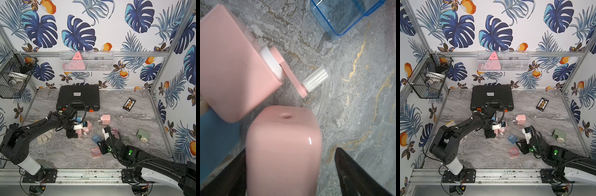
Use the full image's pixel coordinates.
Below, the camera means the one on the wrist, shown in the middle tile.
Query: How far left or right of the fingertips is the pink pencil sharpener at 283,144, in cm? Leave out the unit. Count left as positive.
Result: 0.7
